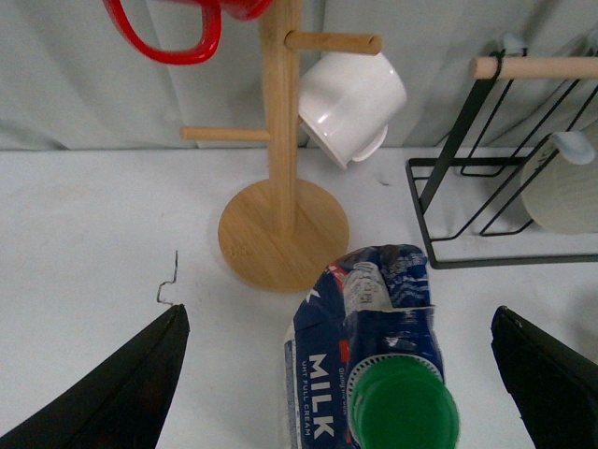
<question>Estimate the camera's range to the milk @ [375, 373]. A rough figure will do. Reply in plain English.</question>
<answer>11 centimetres.</answer>
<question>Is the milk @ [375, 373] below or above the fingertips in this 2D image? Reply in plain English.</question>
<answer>The milk @ [375, 373] appears below the fingertips in the 2D image.</answer>
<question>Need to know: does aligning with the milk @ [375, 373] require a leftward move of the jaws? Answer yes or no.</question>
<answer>No</answer>
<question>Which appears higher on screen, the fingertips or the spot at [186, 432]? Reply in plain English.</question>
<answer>The fingertips are higher in the picture.</answer>
